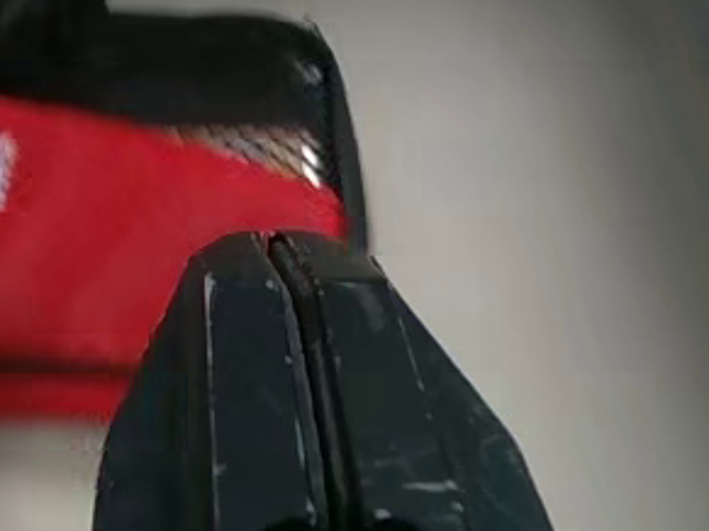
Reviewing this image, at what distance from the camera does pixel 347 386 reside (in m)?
0.07

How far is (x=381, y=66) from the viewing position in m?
0.26

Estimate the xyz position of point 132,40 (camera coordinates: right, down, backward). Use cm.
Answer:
(-5.4, -5.5, -22.9)

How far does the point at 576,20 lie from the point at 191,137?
5.10 inches

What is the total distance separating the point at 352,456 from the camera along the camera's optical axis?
0.215 feet

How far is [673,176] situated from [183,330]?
0.20m

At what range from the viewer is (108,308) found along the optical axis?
0.18 meters

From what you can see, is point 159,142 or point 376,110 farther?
point 376,110

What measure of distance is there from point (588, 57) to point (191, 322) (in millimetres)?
226

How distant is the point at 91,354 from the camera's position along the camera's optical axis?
0.560 feet

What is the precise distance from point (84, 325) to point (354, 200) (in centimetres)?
7.7

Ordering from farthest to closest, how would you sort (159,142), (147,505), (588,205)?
(588,205) → (159,142) → (147,505)

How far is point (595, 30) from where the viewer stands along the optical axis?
0.936ft

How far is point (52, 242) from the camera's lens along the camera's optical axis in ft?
0.59

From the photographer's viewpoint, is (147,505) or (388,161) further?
(388,161)

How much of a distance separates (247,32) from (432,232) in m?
0.07

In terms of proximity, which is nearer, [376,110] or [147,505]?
[147,505]

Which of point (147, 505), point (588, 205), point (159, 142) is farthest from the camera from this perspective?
point (588, 205)

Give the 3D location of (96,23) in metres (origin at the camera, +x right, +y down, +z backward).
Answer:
(-0.063, -0.059, -0.227)

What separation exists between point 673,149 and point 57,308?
166 millimetres

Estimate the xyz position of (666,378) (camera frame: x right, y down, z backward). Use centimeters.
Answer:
(6.5, 2.4, -22.0)

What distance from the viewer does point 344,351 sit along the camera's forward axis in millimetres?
73

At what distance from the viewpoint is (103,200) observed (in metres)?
0.19
